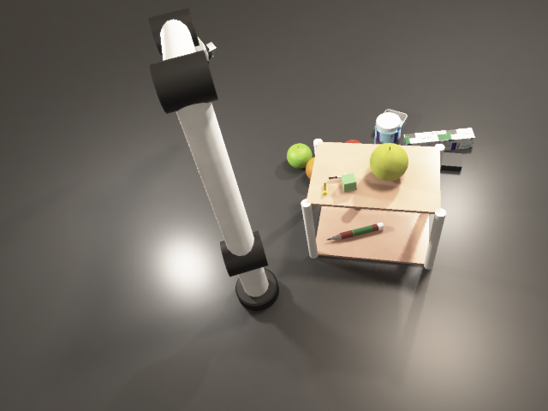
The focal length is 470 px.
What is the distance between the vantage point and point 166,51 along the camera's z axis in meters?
0.803

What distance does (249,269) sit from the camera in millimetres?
984

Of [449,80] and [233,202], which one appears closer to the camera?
[233,202]

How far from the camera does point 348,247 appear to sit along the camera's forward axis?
1174mm

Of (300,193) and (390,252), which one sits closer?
(390,252)

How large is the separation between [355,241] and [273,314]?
277 mm

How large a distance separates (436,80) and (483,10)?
434 millimetres

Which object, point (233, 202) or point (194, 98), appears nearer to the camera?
point (194, 98)

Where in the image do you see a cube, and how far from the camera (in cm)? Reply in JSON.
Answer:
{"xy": [348, 182], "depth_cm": 99.6}

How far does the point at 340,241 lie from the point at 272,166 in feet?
1.097

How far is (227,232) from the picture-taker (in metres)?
0.921

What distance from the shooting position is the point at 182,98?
28.00 inches

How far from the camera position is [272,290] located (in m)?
1.102

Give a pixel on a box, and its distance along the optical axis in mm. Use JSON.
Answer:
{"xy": [443, 137], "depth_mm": 1303}

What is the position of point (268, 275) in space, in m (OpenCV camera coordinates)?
(-0.013, 0.167, 1.129)

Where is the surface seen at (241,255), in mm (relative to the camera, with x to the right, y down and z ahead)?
(-67, 102, 963)

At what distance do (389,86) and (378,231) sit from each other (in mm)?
574

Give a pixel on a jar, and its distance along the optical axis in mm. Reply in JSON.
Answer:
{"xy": [388, 128], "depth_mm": 1242}

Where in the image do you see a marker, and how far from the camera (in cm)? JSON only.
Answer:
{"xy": [358, 231], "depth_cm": 117.9}

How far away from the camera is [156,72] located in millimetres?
699

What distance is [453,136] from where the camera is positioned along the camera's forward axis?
4.264 ft
